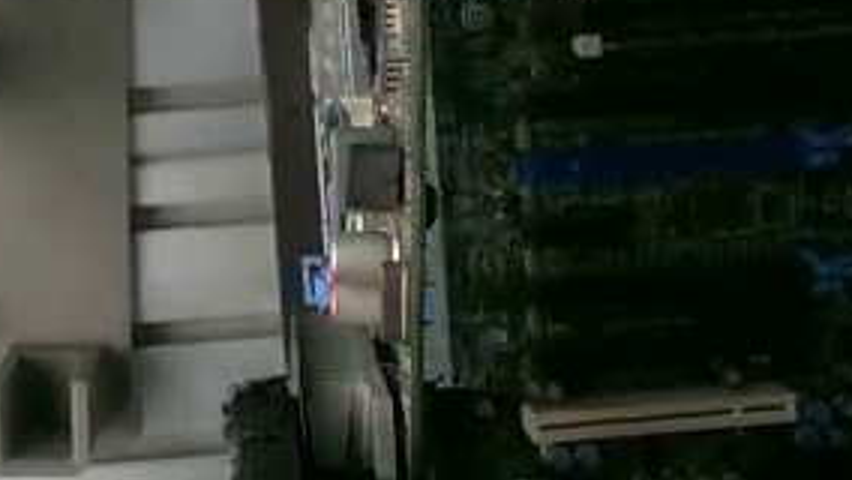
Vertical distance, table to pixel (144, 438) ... 0 cm
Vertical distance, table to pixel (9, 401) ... 4 cm
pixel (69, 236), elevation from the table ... 0 cm
